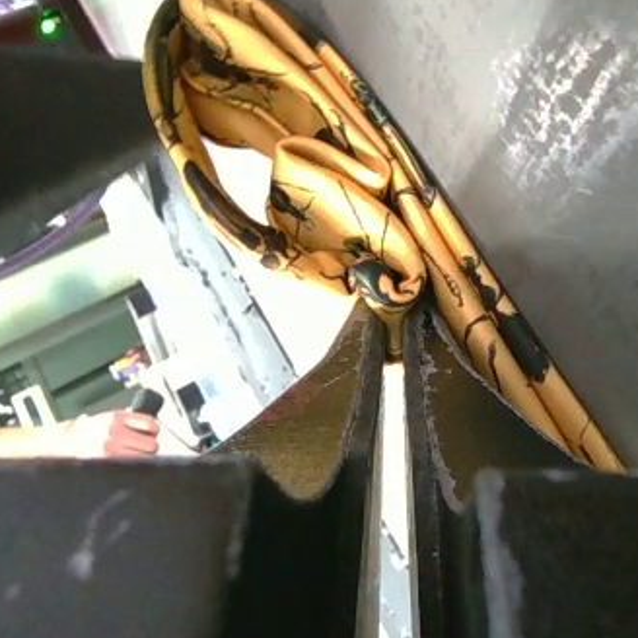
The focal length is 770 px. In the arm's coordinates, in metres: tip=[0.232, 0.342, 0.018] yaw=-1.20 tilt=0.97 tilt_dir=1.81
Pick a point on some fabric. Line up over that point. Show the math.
Fabric: at (244, 74)
Going straight down, the gripper lands at: (424, 298)
Gap right in the picture ≈ -0.035 m
Gap up in the picture ≈ 0.039 m
Picture right, in the arm's axes = (cos(yaw), sin(yaw)) = (cos(-1.20), sin(-1.20)) = (0.362, -0.932)
Picture up, in the arm's axes = (-sin(yaw), cos(yaw)) = (0.932, 0.362)
Move = gap right × picture right + gap up × picture up = -0.035 × (0.362, -0.932) + 0.039 × (0.932, 0.362) = (0.024, 0.047) m
Goal = tip + move = (0.232, 0.342) + (0.024, 0.047) = (0.256, 0.389) m
Distance to move = √(0.024² + 0.047²) = 0.053 m
Lined up before moving (within 0.02 m)? 0.053 ≥ 0.02, so no
